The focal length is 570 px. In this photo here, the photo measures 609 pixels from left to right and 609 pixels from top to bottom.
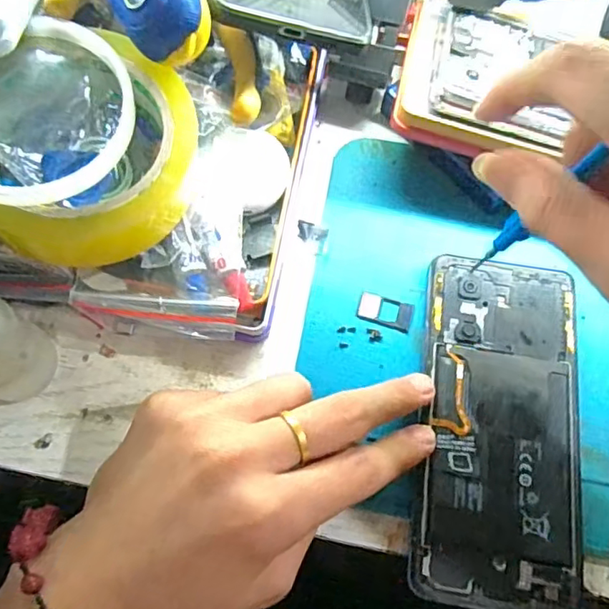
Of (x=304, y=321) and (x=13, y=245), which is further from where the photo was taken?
(x=304, y=321)

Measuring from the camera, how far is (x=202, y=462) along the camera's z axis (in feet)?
0.680

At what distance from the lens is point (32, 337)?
24.1 centimetres

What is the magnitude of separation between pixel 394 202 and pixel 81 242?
0.546 ft

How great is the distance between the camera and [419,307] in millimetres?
295

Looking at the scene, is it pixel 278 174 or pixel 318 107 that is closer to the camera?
pixel 278 174

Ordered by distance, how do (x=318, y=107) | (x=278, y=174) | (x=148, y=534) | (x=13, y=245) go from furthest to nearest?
(x=318, y=107)
(x=278, y=174)
(x=13, y=245)
(x=148, y=534)

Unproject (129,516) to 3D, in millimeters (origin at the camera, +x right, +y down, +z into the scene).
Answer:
(-68, 81, 217)

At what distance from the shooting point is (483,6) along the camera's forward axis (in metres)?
0.321

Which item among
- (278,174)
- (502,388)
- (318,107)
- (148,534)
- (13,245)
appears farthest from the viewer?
(318,107)

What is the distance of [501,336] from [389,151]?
0.400 feet

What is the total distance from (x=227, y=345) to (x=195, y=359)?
1.8cm

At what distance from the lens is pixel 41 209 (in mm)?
221

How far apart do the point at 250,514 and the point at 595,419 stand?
6.99 inches

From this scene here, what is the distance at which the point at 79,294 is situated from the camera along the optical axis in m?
0.266

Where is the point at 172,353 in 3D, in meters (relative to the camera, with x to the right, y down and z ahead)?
(-0.066, 0.024, 0.281)

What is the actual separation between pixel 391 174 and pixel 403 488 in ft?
0.551

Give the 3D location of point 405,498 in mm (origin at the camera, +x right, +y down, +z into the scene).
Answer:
(45, 89, 266)

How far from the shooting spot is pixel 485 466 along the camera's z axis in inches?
10.29

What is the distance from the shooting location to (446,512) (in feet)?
0.836

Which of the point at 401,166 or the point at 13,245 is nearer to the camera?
the point at 13,245

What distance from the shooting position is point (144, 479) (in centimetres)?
22.1

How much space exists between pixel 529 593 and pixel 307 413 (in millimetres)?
122
